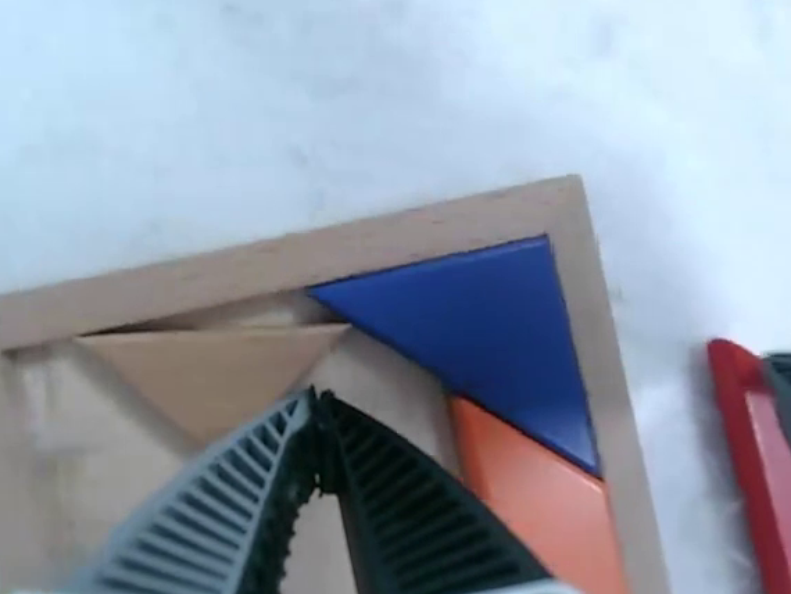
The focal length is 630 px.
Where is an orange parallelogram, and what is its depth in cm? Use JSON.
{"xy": [533, 514], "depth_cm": 11.9}
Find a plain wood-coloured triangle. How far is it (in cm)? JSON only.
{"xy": [206, 369], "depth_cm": 11.4}
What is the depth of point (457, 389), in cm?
11.9
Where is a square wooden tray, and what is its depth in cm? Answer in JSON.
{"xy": [326, 251], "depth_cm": 11.5}
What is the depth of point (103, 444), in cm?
11.5
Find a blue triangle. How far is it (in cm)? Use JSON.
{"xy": [479, 321], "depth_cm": 11.8}
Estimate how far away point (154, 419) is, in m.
0.116
